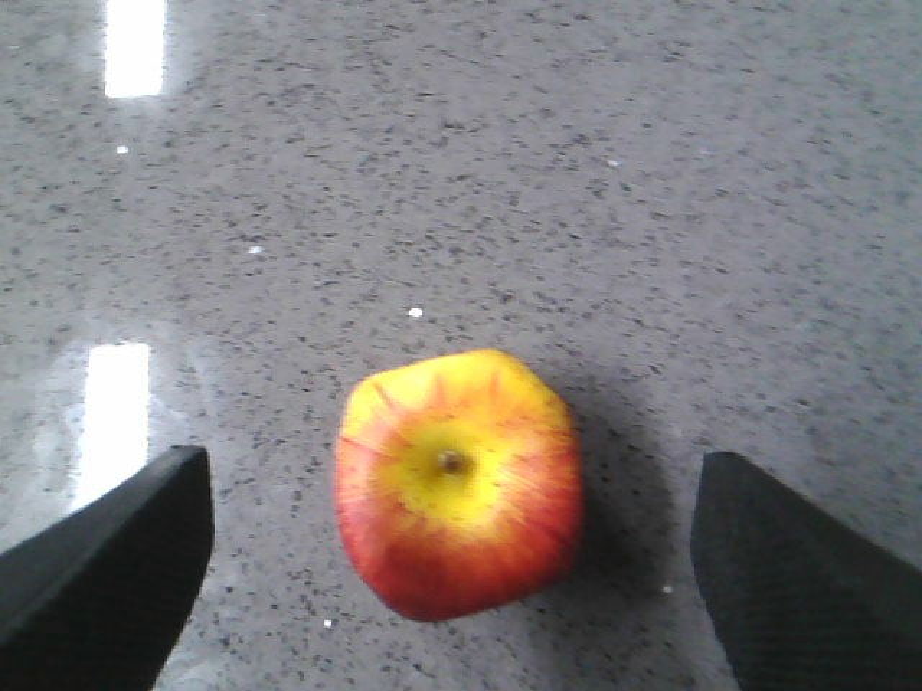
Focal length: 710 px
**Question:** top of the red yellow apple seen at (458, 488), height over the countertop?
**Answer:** Its top is 2.6 in up.

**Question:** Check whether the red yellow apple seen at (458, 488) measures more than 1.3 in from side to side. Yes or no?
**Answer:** Yes.

